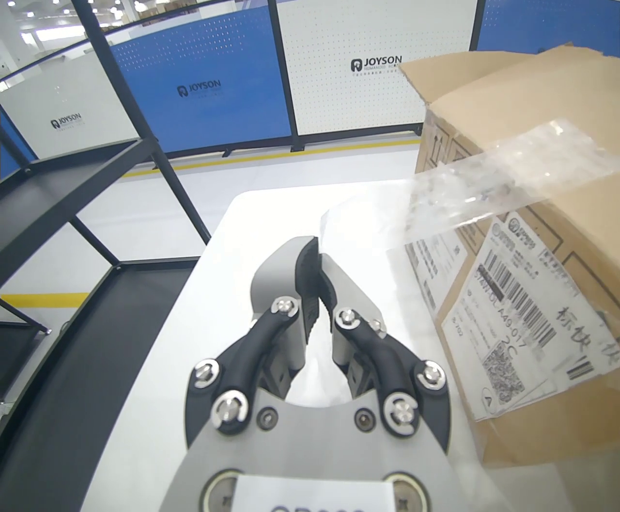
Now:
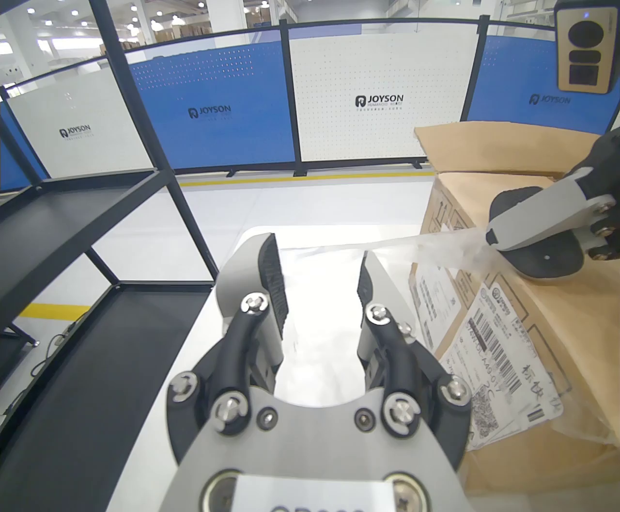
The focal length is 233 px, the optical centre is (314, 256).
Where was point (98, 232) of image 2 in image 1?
[82, 200]
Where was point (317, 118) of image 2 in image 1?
[312, 87]
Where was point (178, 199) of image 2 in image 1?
[167, 172]
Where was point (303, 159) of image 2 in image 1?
[299, 132]
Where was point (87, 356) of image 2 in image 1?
[93, 334]
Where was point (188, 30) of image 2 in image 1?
[172, 6]
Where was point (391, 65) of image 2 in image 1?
[387, 24]
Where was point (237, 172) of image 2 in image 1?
[233, 151]
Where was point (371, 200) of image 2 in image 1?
[372, 171]
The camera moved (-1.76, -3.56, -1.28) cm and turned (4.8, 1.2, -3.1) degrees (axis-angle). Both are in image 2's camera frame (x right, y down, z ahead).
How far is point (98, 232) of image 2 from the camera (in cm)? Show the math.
Match in image 1: (82, 200)
Lens distortion: too large to triangulate
Estimated depth ≈ 32.6 cm
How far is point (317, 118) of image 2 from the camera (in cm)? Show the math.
Match in image 1: (312, 87)
Lens distortion: small
With the camera's turn undone = (312, 87) rotated by (-4.8, -1.2, 3.1) degrees = (315, 115)
Disparity in y = 115 − 118 = -3 px, too small to triangulate
Estimated depth ≈ 218.6 cm
